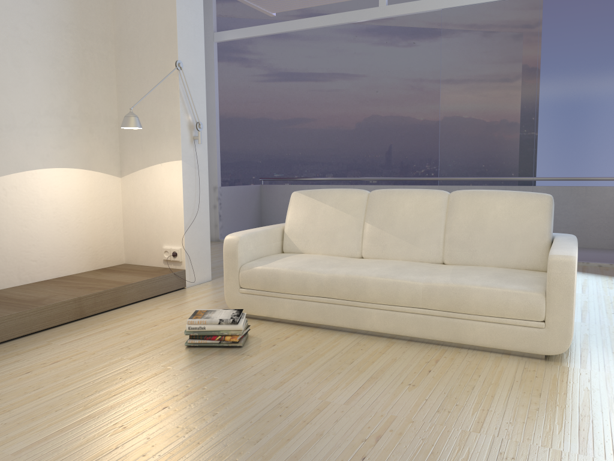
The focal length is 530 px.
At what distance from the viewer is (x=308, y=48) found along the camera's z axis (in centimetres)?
1090

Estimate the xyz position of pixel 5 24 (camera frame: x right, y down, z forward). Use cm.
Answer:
(-214, -146, 378)

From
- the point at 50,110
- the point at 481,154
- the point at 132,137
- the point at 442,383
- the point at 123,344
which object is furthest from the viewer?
the point at 481,154

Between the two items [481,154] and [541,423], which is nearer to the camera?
[541,423]

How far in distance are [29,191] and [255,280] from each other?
191cm

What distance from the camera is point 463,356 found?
285 cm

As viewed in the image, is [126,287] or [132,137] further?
[132,137]

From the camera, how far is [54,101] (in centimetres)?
415

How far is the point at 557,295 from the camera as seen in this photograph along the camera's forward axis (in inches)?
106

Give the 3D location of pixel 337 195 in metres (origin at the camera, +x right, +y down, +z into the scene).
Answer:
(0.22, -0.26, 3.93)

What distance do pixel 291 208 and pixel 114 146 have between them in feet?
5.90

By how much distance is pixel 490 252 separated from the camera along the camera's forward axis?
3.35m

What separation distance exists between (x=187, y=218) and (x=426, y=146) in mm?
8223

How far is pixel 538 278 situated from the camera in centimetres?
300

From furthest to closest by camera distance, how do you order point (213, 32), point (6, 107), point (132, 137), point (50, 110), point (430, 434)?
point (213, 32) > point (132, 137) > point (50, 110) > point (6, 107) > point (430, 434)

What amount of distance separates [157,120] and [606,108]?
4287 millimetres

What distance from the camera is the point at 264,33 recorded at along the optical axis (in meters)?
6.88

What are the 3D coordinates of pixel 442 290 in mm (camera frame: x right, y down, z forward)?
(752, 335, 2958)

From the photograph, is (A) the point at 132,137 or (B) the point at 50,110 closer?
(B) the point at 50,110

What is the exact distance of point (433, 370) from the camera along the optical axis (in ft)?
8.71

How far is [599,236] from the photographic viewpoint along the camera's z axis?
5375 mm

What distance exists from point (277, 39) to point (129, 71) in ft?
21.9

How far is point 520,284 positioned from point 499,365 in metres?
0.46
